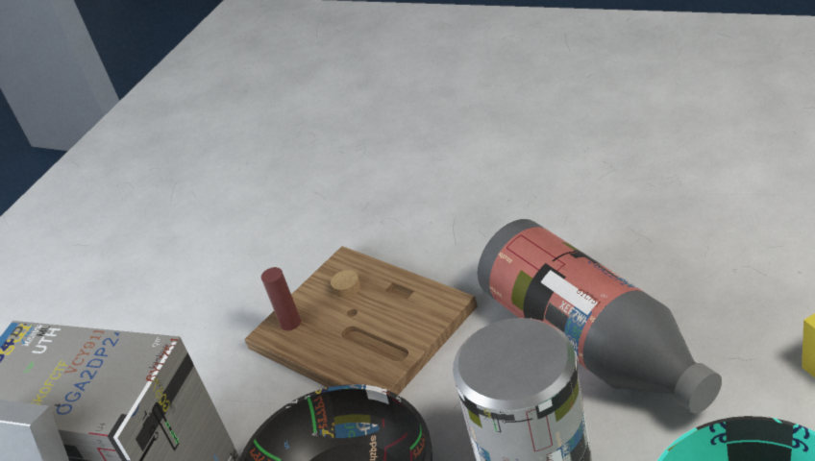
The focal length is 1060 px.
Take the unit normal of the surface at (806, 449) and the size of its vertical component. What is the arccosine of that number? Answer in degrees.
88

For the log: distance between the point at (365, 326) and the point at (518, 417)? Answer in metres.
0.24

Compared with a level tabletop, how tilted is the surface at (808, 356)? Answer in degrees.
90

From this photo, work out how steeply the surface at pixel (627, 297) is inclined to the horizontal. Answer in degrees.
13

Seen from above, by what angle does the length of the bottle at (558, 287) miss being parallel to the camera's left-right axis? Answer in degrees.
54

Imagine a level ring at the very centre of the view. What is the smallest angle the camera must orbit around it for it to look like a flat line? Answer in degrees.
39

